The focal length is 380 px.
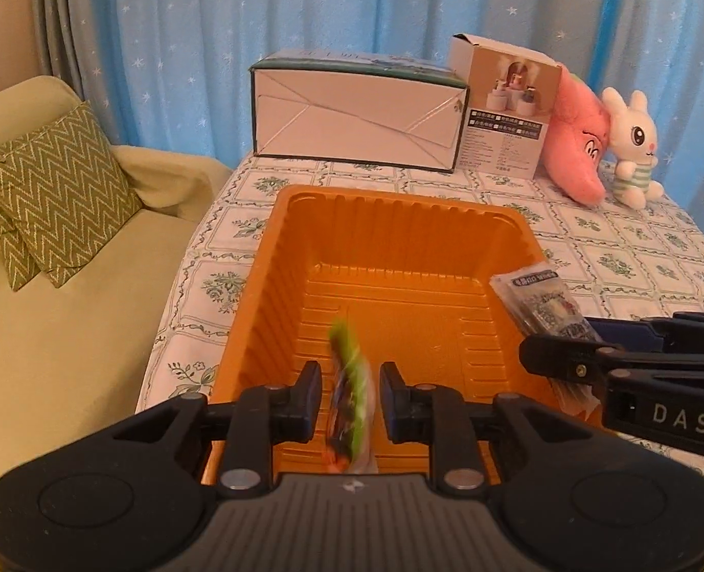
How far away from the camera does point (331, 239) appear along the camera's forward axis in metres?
0.326

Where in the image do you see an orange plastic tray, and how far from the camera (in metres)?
(399,220), 0.317 metres

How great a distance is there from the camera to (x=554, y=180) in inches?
19.52

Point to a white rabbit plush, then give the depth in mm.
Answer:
(631, 143), 432 mm

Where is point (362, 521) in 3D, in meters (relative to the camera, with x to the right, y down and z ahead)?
(0.002, 0.037, 0.051)

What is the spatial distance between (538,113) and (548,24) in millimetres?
282

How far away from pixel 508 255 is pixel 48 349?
83.2 cm

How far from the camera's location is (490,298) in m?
0.319

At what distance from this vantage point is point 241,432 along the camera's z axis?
0.076m

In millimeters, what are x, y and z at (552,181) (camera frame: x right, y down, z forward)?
(312, -160, 518)

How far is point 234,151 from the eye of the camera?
0.976 metres

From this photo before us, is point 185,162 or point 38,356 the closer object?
point 38,356

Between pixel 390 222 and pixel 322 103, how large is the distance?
0.728 feet

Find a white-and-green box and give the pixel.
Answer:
(358, 113)

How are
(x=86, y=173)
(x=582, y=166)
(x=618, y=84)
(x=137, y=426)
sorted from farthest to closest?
(x=86, y=173) > (x=618, y=84) > (x=582, y=166) > (x=137, y=426)

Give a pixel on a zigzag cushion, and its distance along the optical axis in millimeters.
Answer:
(51, 189), 689 millimeters

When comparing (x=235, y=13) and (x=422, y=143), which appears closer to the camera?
(x=422, y=143)

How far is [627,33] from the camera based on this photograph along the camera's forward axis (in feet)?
1.524

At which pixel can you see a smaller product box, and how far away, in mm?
(508,113), 449 mm

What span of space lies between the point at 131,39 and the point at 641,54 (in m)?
1.256

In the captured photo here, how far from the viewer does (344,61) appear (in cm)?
45.0

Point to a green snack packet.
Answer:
(350,399)

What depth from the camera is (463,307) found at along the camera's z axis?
0.316 metres
